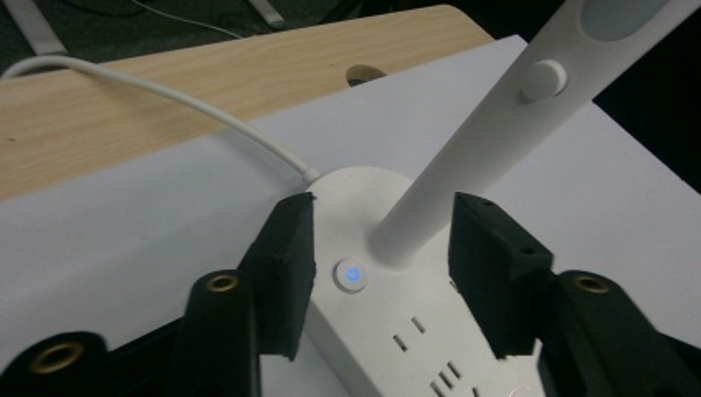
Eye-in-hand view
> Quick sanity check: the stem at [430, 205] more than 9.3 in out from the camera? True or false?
false
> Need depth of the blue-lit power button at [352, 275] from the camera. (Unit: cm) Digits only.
16.2
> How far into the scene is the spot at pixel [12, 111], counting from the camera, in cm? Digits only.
20.4
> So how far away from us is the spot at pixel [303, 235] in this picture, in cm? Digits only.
9.0
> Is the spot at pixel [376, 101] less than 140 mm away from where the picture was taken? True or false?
false
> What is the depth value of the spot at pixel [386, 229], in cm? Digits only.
16.2
